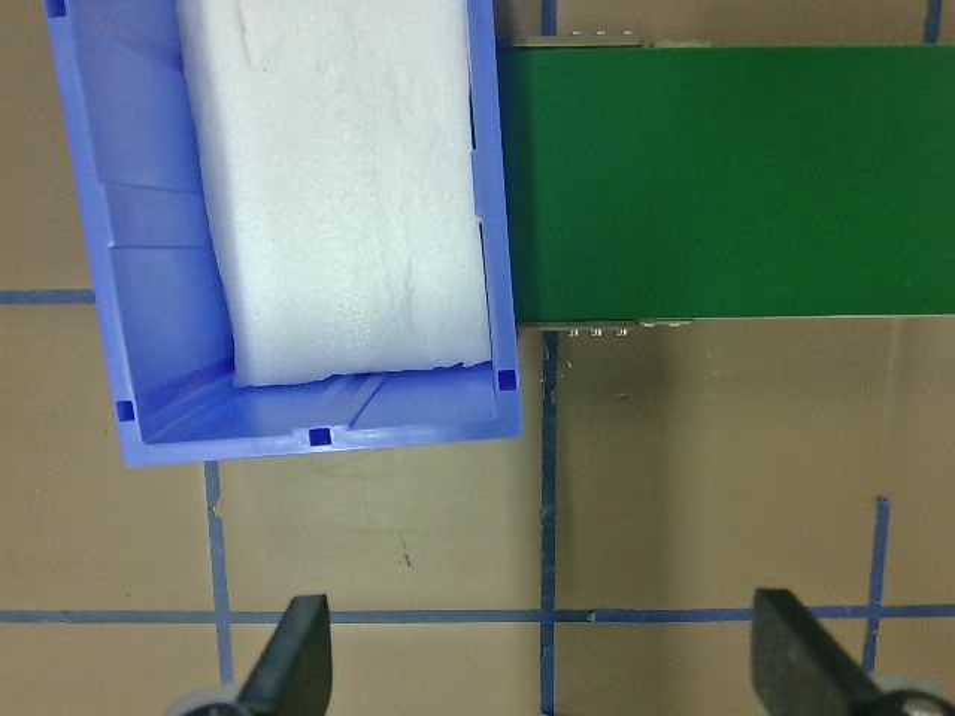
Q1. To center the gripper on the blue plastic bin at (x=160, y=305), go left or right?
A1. left

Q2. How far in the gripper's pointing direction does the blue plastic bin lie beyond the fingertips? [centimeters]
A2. 21.4

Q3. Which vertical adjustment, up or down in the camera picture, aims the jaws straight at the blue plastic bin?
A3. up

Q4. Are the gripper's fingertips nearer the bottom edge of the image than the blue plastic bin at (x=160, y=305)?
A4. yes

